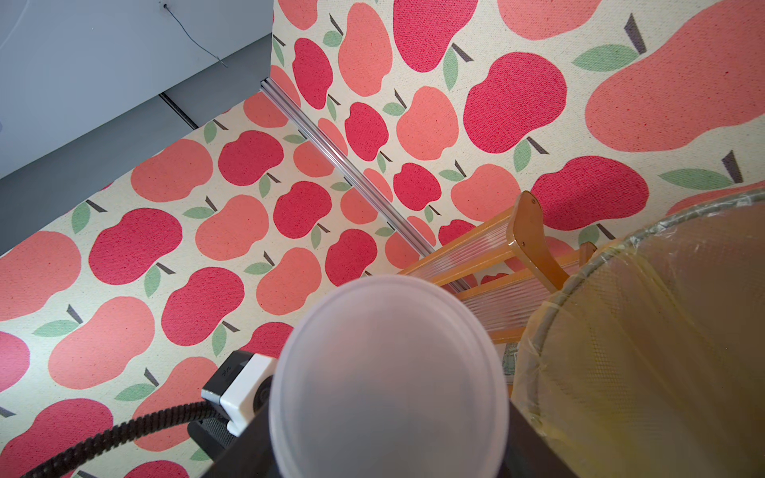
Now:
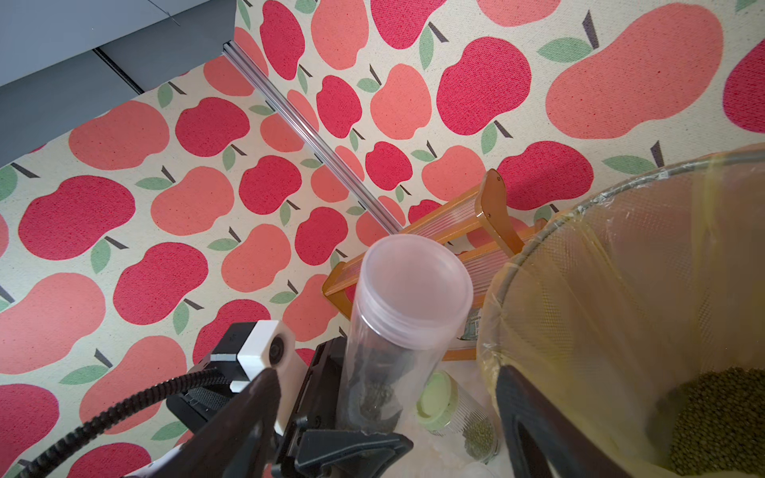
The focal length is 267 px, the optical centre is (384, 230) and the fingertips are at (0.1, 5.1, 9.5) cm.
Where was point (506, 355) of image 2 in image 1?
[546, 420]
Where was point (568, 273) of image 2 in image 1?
[622, 315]
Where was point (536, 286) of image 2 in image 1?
[583, 329]
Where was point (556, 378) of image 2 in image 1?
[612, 447]
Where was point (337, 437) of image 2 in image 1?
out of view
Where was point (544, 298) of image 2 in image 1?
[593, 344]
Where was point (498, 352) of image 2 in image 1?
[536, 415]
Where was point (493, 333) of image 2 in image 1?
[529, 389]
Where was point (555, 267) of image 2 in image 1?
[605, 307]
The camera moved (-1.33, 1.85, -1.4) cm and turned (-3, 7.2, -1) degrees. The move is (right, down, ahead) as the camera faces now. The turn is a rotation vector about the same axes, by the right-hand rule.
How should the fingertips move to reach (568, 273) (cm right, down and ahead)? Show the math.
Match in image 1: (622, 315)
Lens distortion: small, but non-square pixels can throw off triangulation
Estimated depth ≈ 28.1 cm
Right of the camera ≈ 19.3 cm
Down from the camera ≈ 4.2 cm
Offset = (right, down, depth) − fingertips = (19.3, 4.2, 28.1) − (0.1, 5.1, 9.5) = (19.2, -0.9, 18.6) cm
Is that point where the fingertips would close? no
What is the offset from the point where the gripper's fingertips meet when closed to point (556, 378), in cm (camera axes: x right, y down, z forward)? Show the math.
Match in image 1: (612, 447)
Lens distortion: small
Without the rotation = (612, 447) rotated by (3, -7.2, 1) degrees = (549, 410)
Shift in y = 410 − 378 = 32 px
Pixels from centre = 410 − 230 = 180 px
Depth = (focal length × move down − pixels from centre × move ahead) / shift = (267 × 1.85 − 180 × (-1.4)) / 32 = (493.95 − (-252)) / 32 = 745.95 / 32 = 23.3 cm
Right of the camera ≈ 15.0 cm
Down from the camera ≈ 12.0 cm
Offset = (right, down, depth) − fingertips = (15.0, 12.0, 23.3) − (0.1, 5.1, 9.5) = (14.9, 6.9, 13.8) cm
Is that point where the fingertips would close? no
